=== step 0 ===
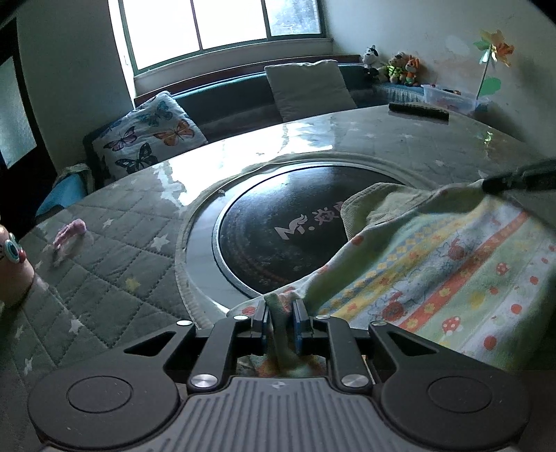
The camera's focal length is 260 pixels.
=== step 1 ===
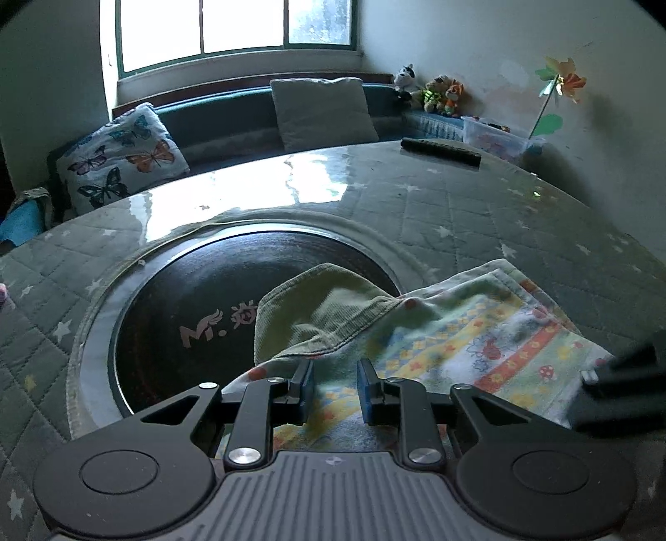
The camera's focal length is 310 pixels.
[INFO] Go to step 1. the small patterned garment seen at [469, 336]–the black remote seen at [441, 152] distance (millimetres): 498
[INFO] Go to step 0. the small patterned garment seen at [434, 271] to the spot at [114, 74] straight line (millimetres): 2104
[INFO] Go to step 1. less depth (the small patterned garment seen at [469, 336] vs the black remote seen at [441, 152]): small patterned garment
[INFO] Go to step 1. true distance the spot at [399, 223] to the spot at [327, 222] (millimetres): 79
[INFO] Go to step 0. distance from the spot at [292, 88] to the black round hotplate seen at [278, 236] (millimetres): 1788
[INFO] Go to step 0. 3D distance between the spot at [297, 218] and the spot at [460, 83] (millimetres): 1967
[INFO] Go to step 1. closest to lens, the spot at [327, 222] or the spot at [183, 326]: spot at [183, 326]
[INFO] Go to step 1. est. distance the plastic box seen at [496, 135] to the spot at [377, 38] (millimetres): 1653
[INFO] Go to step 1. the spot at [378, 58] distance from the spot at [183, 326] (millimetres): 2873
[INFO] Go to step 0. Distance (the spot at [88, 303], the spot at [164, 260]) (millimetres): 102
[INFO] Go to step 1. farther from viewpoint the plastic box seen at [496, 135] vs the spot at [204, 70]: spot at [204, 70]
